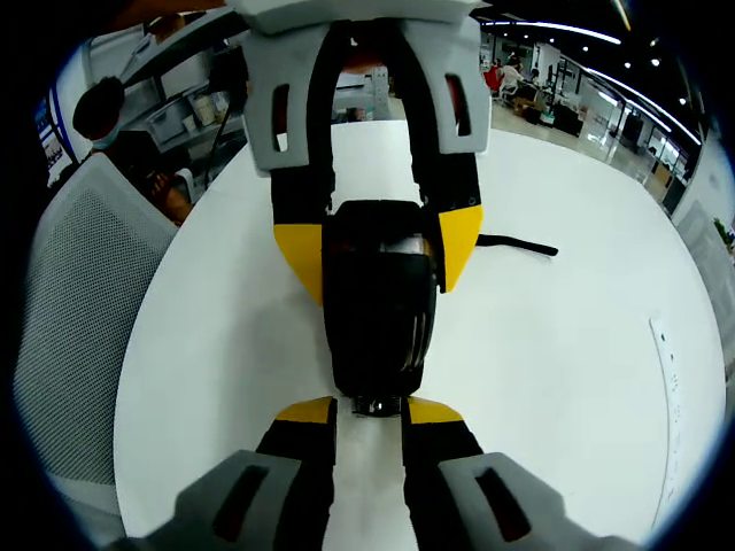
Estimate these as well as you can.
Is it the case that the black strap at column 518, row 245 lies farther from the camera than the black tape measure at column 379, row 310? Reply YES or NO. YES
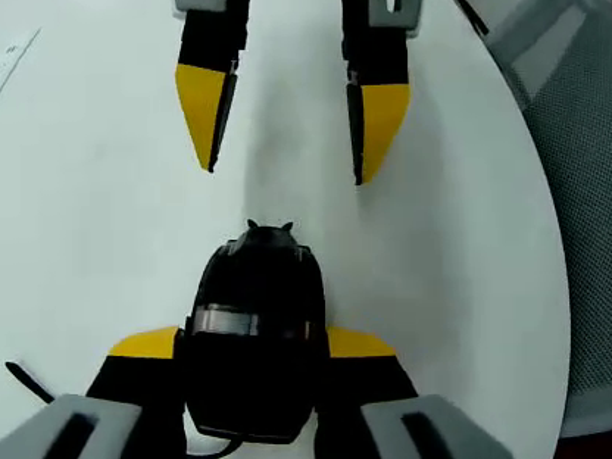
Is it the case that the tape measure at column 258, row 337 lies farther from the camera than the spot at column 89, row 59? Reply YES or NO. NO
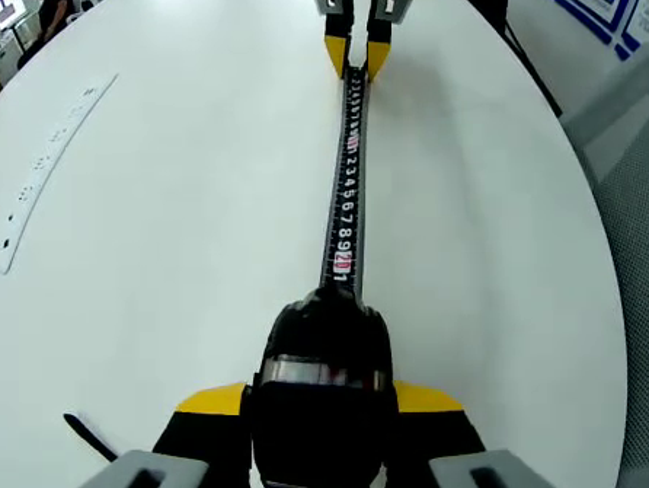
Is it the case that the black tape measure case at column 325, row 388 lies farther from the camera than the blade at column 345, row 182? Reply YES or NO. NO
